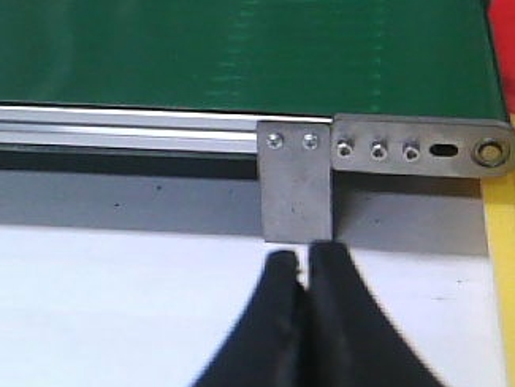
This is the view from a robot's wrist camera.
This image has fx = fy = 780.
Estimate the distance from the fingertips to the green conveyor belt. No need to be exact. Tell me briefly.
30 centimeters, roughly.
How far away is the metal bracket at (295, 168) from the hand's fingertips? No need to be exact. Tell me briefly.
23 centimeters in a straight line.
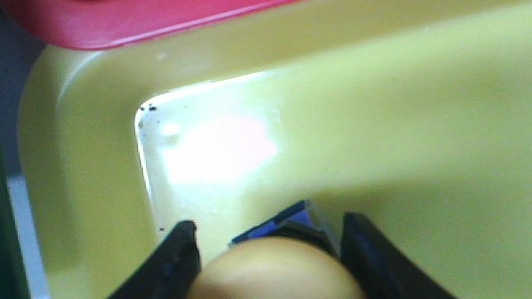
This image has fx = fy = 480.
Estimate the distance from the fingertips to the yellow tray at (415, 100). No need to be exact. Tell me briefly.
8 centimeters, roughly.
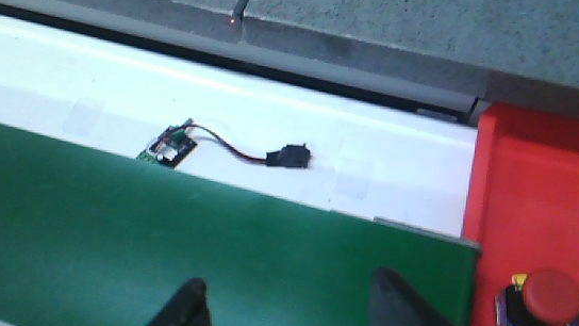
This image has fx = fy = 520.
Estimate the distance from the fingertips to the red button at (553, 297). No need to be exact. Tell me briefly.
30 centimeters, roughly.
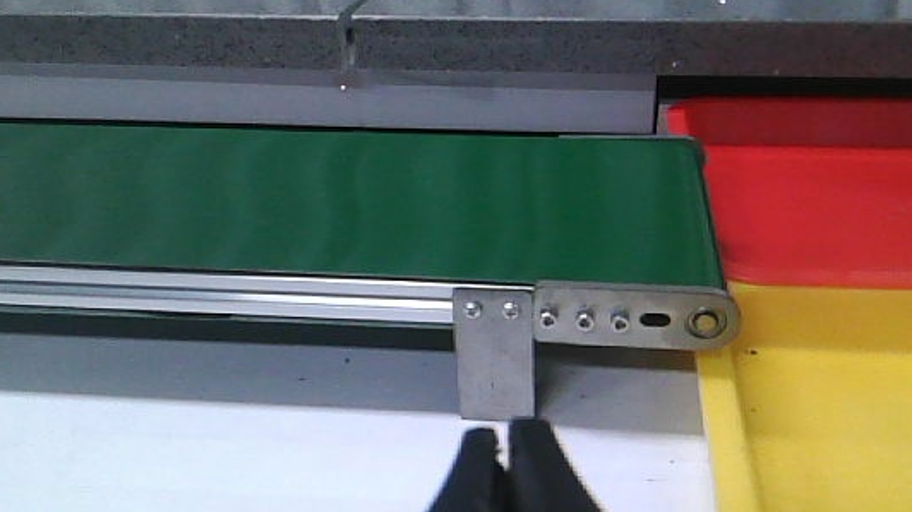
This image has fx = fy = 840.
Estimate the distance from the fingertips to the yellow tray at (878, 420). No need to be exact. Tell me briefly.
29 centimeters, roughly.
